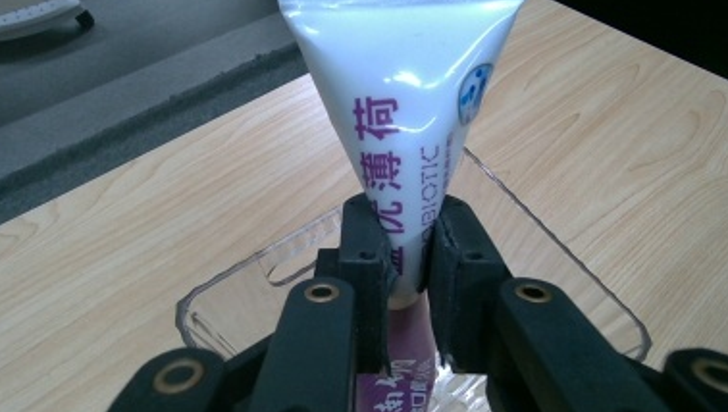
distance from camera to the tube near <399, 99> ... 7.5 cm
depth at point <692, 33> ... 97.4 cm
point <411, 114> camera range ... 7.6 cm
straight-line distance the tube near <399, 99> to point <411, 114> ... 0.4 cm
Euclidean distance point <151, 51> to point <397, 54> ... 157.4 cm
point <251, 22> z-depth ... 148.9 cm
est. distance point <692, 33> to point <85, 170> ... 153.0 cm
measured distance point <89, 153> to point <251, 22> ... 72.2 cm
